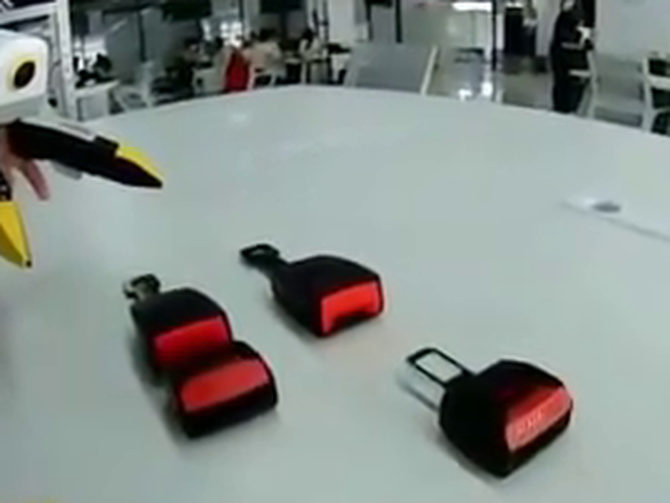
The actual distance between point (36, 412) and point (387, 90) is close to 141 centimetres.
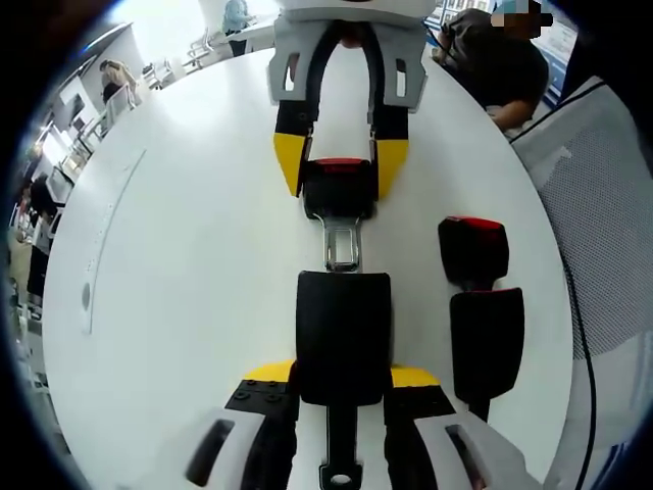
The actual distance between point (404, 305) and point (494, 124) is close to 33 centimetres.
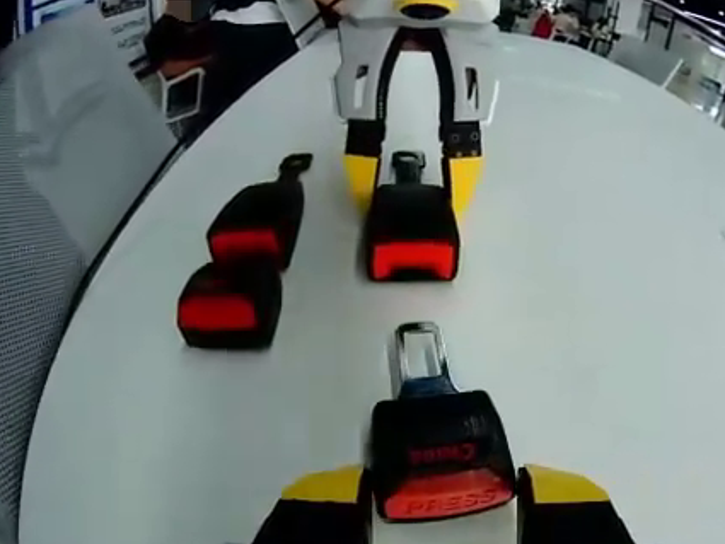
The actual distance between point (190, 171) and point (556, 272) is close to 35 centimetres.
